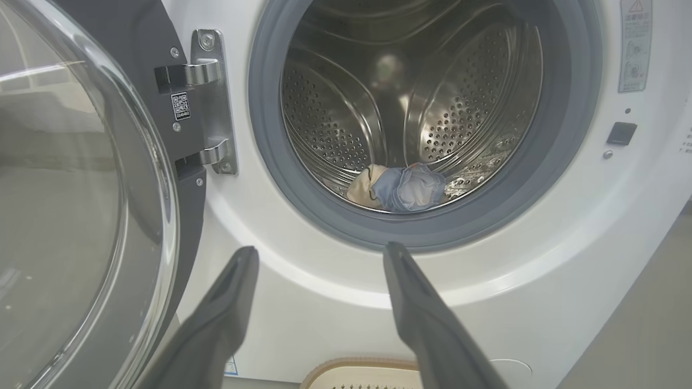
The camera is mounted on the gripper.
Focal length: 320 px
- Tell me how much more distant point (x=521, y=339) is than the door hinge at (x=207, y=104). Report lengths in mm. Roughly is fine.
- 123 mm
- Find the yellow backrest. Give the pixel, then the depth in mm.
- not visible
- Guess how far the steel drum at (x=409, y=84) is from the lens. Report lengths in mm. Roughly is fine.
- 650 mm
- What's the distance to point (x=329, y=279) from the camera position (mm)? Roughly is fine.
- 421 mm
